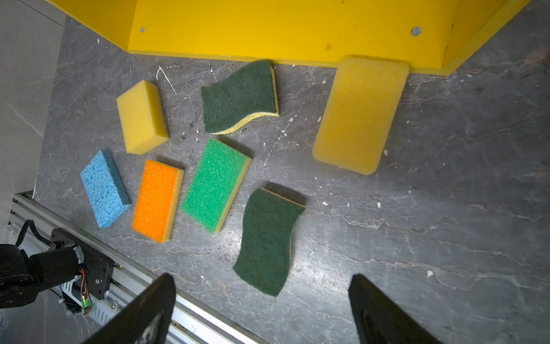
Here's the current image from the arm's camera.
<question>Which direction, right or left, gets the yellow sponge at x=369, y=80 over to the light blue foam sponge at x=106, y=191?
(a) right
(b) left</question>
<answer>b</answer>
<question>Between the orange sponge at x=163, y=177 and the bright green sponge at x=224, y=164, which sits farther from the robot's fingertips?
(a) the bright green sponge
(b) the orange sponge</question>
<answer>b</answer>
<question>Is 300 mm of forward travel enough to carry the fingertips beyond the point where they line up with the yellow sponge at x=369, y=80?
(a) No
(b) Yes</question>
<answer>b</answer>
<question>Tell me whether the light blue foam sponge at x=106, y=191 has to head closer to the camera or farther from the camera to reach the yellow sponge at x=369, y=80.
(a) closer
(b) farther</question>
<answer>a</answer>
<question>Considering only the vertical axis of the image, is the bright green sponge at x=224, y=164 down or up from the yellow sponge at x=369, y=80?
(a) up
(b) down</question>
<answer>b</answer>
